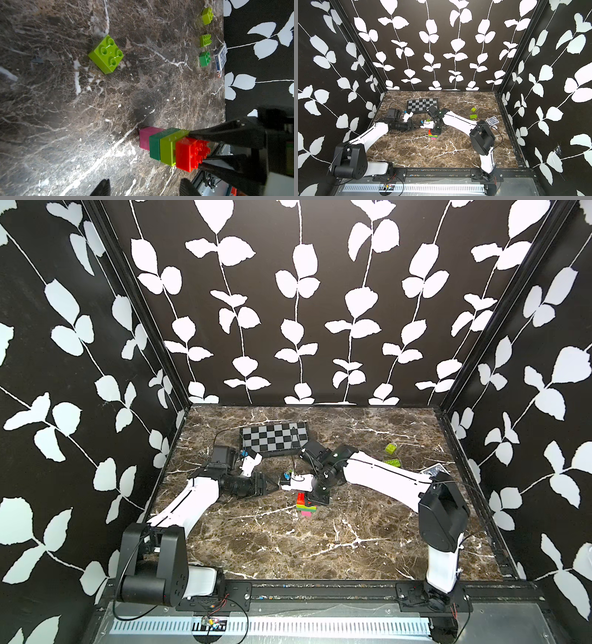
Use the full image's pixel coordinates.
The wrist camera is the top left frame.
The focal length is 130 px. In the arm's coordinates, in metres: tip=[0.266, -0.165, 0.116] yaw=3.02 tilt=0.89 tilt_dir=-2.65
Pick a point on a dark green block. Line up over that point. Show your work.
Dark green block: at (204, 58)
Spot straight below the gripper: (86, 152)
Gap right in the picture ≈ 0.350 m
Gap up in the picture ≈ 0.202 m
Picture right, in the arm's axes = (cos(yaw), sin(yaw)) = (cos(3.02), sin(3.02)) = (-0.993, 0.121)
Picture up, in the arm's axes = (-sin(yaw), cos(yaw)) = (-0.121, -0.993)
Move = gap right × picture right + gap up × picture up = 0.350 × (-0.993, 0.121) + 0.202 × (-0.121, -0.993) = (-0.372, -0.158) m
Goal = tip + move = (0.266, -0.165) + (-0.372, -0.158) = (-0.106, -0.323) m
Length of the move = √((-0.372)² + (-0.158)²) = 0.404 m
Already lined up (within 0.02 m)? 0.404 ≥ 0.02, so no
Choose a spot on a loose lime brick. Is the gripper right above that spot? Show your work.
Loose lime brick: at (106, 53)
Spot straight below the gripper: (86, 152)
Gap right in the picture ≈ 0.012 m
Gap up in the picture ≈ 0.116 m
Picture right, in the arm's axes = (cos(yaw), sin(yaw)) = (cos(3.02), sin(3.02)) = (-0.993, 0.121)
Picture up, in the arm's axes = (-sin(yaw), cos(yaw)) = (-0.121, -0.993)
Move = gap right × picture right + gap up × picture up = 0.012 × (-0.993, 0.121) + 0.116 × (-0.121, -0.993) = (-0.026, -0.114) m
Goal = tip + move = (0.266, -0.165) + (-0.026, -0.114) = (0.240, -0.279) m
Length of the move = √((-0.026)² + (-0.114)²) = 0.117 m
Lined up (within 0.02 m)? 0.117 ≥ 0.02, so no
